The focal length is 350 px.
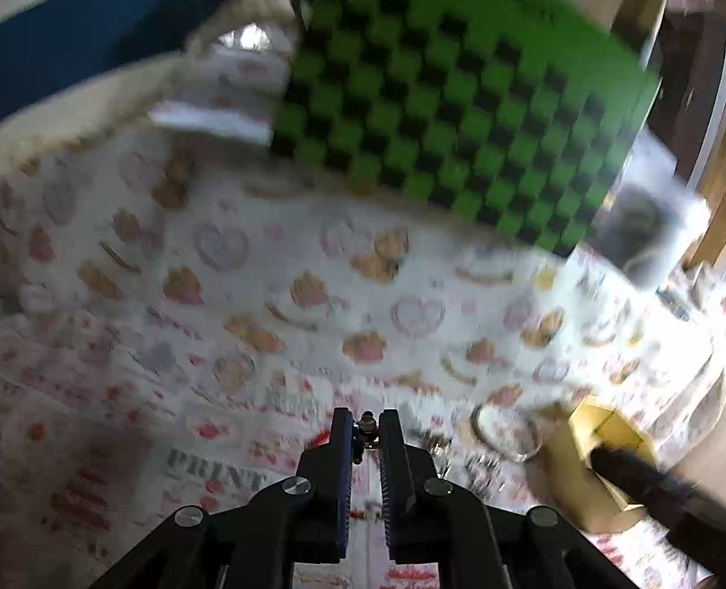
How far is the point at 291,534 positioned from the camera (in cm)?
6.0

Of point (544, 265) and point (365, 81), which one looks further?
point (544, 265)

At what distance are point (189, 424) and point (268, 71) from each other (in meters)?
0.268

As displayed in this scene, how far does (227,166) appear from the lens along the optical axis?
0.559 ft

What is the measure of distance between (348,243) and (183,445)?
0.145 metres

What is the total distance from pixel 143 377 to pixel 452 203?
20.3cm

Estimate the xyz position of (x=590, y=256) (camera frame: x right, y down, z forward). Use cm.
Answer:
(17.5, -3.3, 22.7)

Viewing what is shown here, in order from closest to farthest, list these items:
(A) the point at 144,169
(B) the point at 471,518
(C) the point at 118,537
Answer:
(B) the point at 471,518
(C) the point at 118,537
(A) the point at 144,169

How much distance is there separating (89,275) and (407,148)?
23.2 centimetres

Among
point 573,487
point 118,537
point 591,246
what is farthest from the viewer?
point 591,246

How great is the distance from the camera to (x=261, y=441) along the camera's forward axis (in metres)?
0.175

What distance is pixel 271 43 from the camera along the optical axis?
241mm

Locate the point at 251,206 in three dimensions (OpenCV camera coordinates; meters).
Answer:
(-0.061, -0.050, 0.183)

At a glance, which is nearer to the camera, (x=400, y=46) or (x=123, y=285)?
(x=400, y=46)

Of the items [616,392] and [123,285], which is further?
[616,392]

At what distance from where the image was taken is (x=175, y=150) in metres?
0.164

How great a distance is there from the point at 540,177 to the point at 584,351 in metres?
0.168

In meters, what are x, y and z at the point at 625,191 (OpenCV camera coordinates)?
(0.224, -0.095, 0.228)

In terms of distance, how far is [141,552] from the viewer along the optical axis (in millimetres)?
45

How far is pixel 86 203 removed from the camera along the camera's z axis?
0.169 metres

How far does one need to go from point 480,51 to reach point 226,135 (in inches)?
5.22

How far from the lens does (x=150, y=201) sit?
17.7cm

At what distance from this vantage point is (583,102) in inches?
4.93
